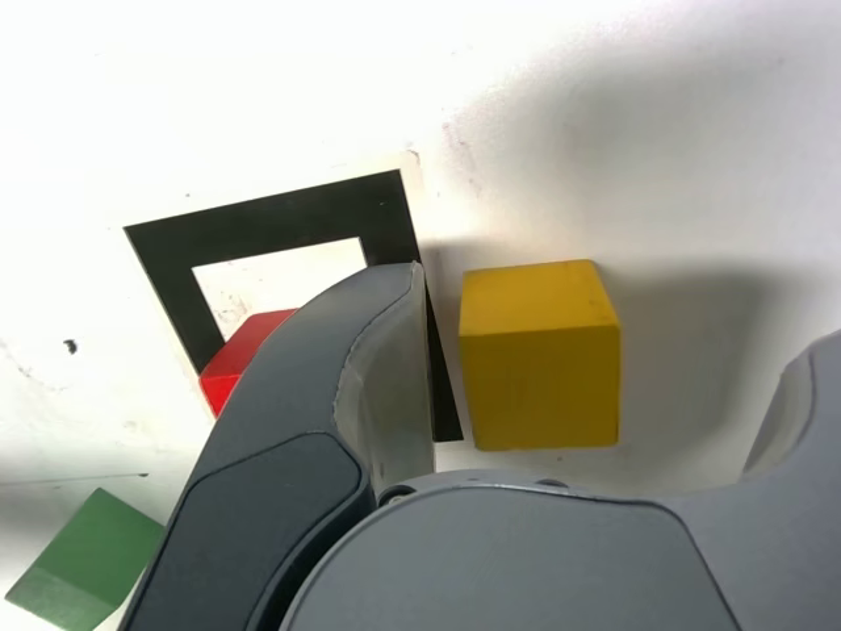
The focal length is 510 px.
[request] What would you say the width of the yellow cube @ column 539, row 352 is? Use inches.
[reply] Approximately 1.5 in.
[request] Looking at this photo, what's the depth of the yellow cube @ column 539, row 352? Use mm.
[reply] The depth is 126 mm.
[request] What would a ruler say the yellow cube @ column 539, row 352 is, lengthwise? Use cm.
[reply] It's about 5.5 cm long.
